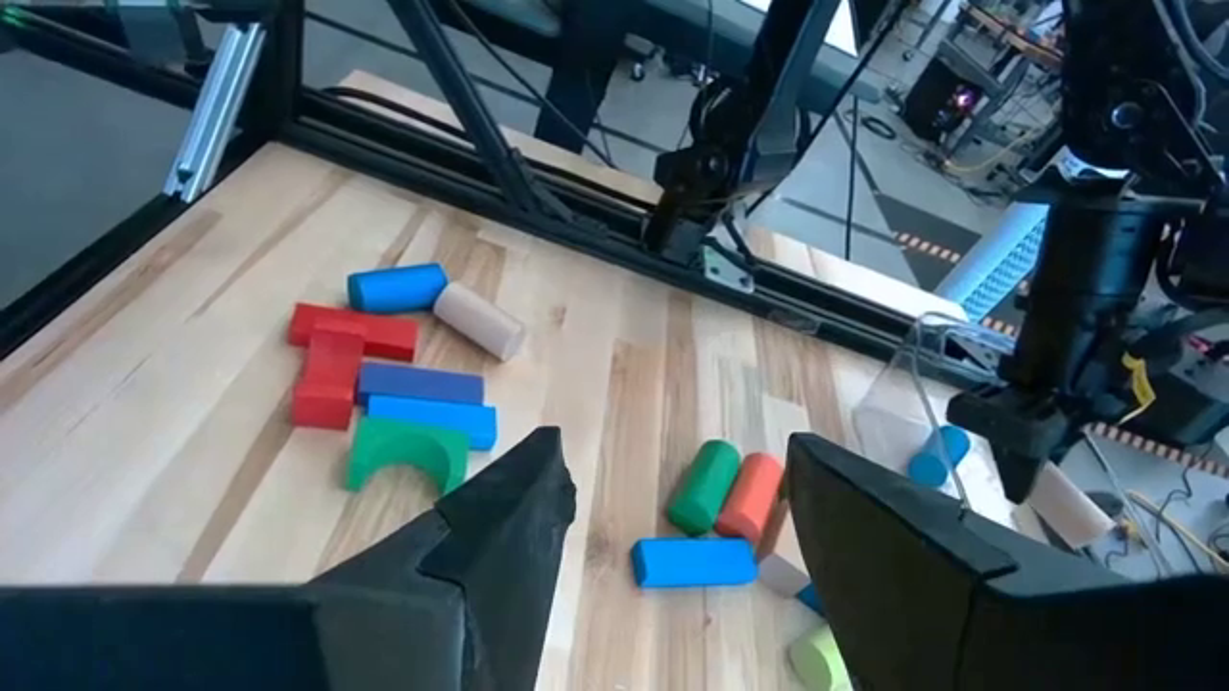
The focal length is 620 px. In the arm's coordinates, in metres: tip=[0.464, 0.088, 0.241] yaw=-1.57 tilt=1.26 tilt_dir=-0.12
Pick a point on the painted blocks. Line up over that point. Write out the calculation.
Painted blocks: pixel (398, 409)
Where the gripper would land: below the image
Error right in the image ≈ -0.076 m
Error up in the image ≈ 0.182 m
Image right, in the arm's axes = (cos(yaw), sin(yaw)) = (cos(-1.57), sin(-1.57)) = (0.001, -1.000)
Image up, in the arm's axes = (-sin(yaw), cos(yaw)) = (1.000, 0.001)
Move = error right × image right + error up × image up = -0.076 × (0.001, -1.000) + 0.182 × (1.000, 0.001) = (0.182, 0.076) m
New position = tip + move = (0.464, 0.088) + (0.182, 0.076) = (0.646, 0.164) m
Distance to move = √(0.182² + 0.076²) = 0.197 m
Lined up already (within 0.02 m)? 0.197 ≥ 0.02, so no
